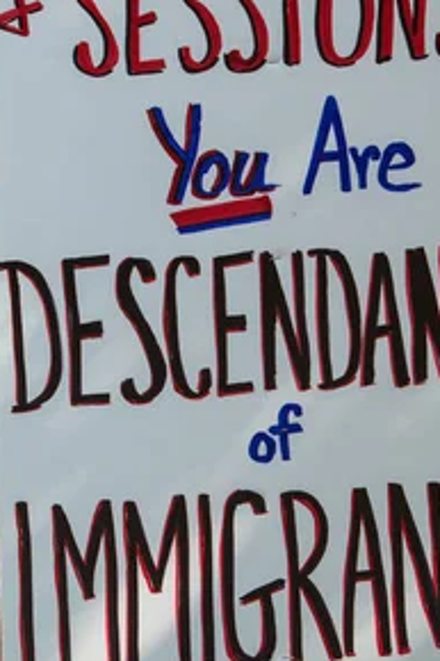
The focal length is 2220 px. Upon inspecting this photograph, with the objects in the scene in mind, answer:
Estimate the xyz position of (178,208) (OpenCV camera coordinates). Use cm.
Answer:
(-5, -16, 297)

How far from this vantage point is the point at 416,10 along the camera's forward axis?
3.05 metres

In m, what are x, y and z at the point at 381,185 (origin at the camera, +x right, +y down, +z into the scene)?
(0.22, -0.20, 3.03)

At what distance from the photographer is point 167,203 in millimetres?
2971

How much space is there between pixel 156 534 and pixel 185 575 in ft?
0.22

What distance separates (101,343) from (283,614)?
0.43 metres

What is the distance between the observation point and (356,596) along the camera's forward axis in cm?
296

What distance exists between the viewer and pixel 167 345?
9.69 ft

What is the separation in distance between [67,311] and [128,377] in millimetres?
119

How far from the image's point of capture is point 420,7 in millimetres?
3051

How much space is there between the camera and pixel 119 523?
2.91 meters

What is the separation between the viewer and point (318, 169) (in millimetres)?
3007

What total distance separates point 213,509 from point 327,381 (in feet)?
0.76

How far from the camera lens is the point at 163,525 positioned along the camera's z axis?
2.92 m

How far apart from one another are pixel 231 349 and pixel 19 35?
1.64ft

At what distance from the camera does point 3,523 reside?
2.86 metres

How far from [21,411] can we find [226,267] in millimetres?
336

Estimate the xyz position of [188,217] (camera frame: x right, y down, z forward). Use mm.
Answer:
(-42, -150, 2971)
